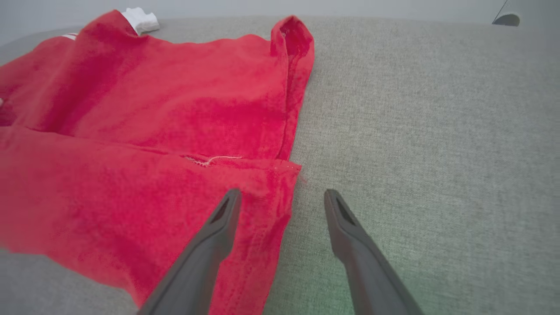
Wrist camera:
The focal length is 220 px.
Query: Tell me how far into the scene the surface at (324, 121) sits, measured from the camera. Give it in meters. Leave out the unit.
Result: 0.159
Query: Find the distance between the surface at (476, 183) and the camera. Give it in meters. Leave out the unit.
Result: 0.126
Query: Can you tell how far the surface at (435, 178) is from the camera in meters? Leave out the unit.
Result: 0.130
Query: Guess how far the surface at (442, 86) is from the lens. Give it in meters. Leave out the unit.
Result: 0.165
Query: For the log: distance between the surface at (465, 239) and the surface at (324, 121) in meters? Leave out the unit.
Result: 0.108
Query: Depth ordering question: the surface at (75, 296) in front of the surface at (341, 233) relative to the camera?
Result: No
Query: what depth is the surface at (465, 239) at
Give it in meters. Leave out the unit.
Result: 0.113
Query: How far from the surface at (341, 233) is the surface at (442, 86) in meters? Leave out the unit.
Result: 0.157
